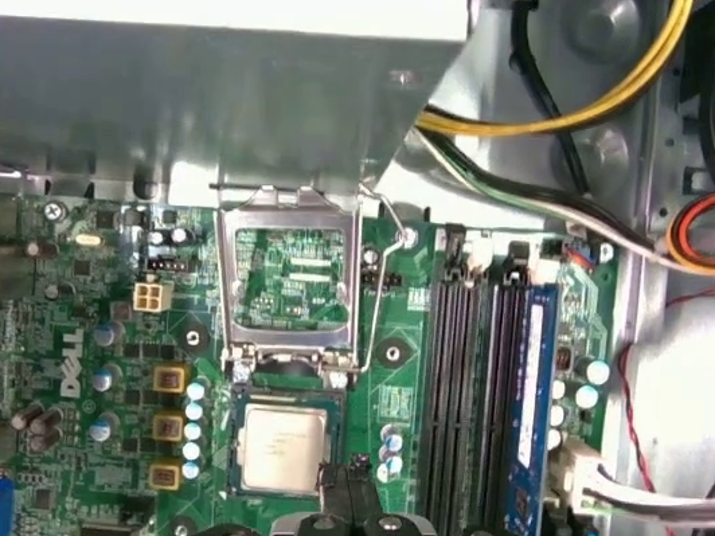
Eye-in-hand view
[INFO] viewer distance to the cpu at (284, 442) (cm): 19.6
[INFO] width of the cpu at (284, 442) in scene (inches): 1.3
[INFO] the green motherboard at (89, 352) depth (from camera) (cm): 20.2
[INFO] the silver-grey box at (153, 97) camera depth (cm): 8.7
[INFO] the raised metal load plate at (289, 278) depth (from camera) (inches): 7.8
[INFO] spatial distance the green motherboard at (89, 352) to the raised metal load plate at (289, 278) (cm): 8.2
